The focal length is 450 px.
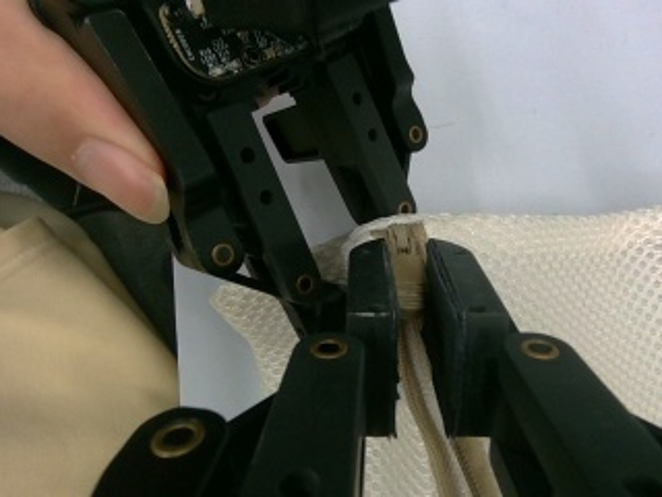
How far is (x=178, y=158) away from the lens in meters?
0.104

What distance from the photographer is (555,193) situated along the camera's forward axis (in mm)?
173

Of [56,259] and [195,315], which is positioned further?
[56,259]

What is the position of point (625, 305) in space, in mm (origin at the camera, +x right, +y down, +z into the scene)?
(104, 20, 150)

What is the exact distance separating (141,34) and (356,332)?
83 mm

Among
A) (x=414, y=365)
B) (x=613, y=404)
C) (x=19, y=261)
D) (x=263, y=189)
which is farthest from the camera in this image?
(x=19, y=261)

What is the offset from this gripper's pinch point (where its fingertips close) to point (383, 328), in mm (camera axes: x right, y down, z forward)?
(-9, 6, -39)

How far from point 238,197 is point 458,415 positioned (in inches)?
2.89

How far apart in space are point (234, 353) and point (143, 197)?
0.087 m

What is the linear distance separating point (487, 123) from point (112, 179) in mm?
147

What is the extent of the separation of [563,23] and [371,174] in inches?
5.27

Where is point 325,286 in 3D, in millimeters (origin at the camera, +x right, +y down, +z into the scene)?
(-1, 10, 117)

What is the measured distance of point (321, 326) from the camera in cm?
11.7

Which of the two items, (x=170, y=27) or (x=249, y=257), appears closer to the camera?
(x=170, y=27)

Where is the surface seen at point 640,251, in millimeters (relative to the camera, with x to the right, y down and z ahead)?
(109, 1, 149)

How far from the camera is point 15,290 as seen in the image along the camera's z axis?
0.701ft

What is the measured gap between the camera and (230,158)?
11.1 cm

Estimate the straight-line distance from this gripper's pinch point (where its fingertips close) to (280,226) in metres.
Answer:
0.034

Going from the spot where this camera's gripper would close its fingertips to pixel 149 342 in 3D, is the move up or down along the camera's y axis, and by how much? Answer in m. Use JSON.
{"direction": "down", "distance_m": 0.041}

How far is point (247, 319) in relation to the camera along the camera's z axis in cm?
16.7

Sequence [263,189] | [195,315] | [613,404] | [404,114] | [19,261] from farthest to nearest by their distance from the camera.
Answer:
[19,261], [195,315], [404,114], [263,189], [613,404]

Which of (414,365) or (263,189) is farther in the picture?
(263,189)

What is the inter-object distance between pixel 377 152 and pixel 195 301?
0.094 metres

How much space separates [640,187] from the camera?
0.554 ft

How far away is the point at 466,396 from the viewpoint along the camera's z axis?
0.236 feet

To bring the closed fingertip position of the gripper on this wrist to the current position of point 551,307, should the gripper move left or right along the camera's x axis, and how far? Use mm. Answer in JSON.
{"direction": "right", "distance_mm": 60}

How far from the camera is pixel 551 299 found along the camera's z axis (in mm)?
152
